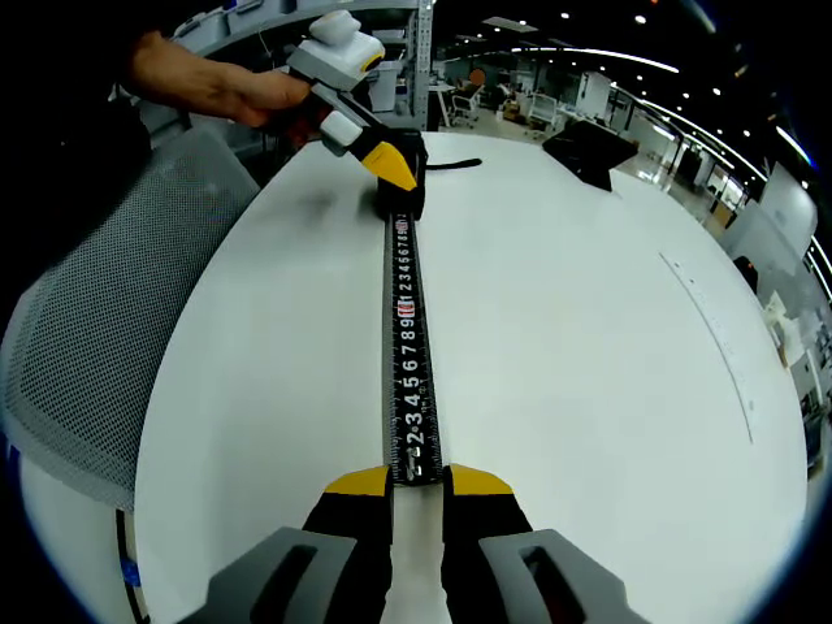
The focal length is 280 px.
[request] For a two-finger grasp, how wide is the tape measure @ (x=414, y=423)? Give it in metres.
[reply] about 0.024 m
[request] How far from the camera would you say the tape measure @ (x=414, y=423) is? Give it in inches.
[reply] about 4.9 in
